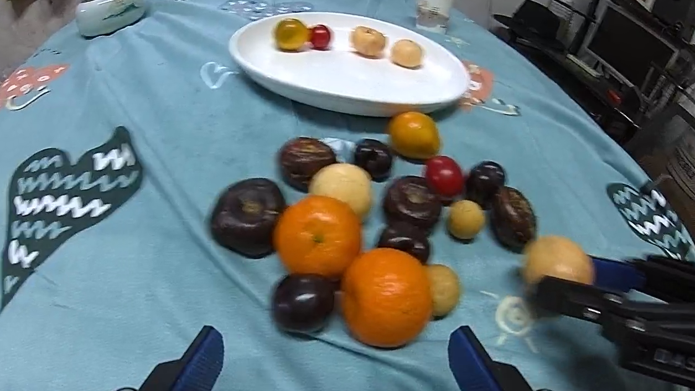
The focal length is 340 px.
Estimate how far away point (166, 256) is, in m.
0.176
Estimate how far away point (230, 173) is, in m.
0.225
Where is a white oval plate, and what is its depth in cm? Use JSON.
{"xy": [339, 80], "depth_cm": 31.7}
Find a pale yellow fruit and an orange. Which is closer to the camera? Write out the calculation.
Pale yellow fruit: at (345, 182), depth ≈ 19.0 cm
Orange: at (385, 287), depth ≈ 14.2 cm
Comparison: 14.2 < 19.0
Closer: orange
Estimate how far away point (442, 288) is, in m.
0.165
